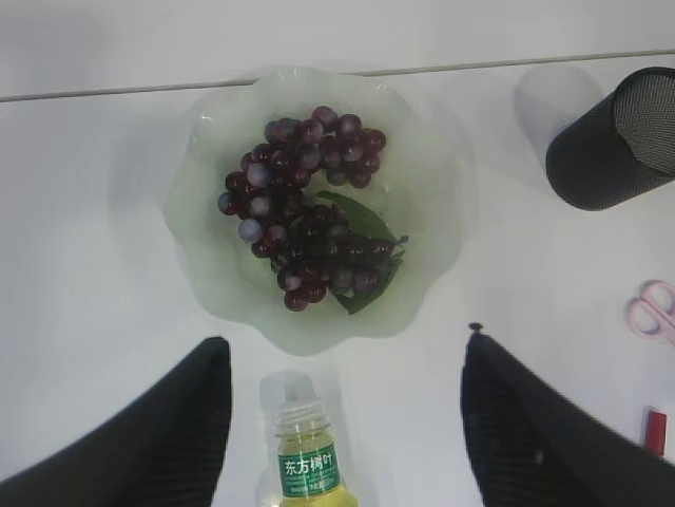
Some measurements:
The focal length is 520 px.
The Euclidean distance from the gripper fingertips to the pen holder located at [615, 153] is 32.6 centimetres.
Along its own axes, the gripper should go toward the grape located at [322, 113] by 1.5 centimetres to the left and 2.0 centimetres up.
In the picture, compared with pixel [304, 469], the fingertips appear higher.
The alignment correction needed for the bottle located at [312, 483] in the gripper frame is 2.0 centimetres to the left and 20.7 centimetres down.
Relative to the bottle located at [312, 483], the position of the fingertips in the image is higher.
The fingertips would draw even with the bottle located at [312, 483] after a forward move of 16.6 centimetres.
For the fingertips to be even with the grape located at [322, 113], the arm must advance 28.6 centimetres.
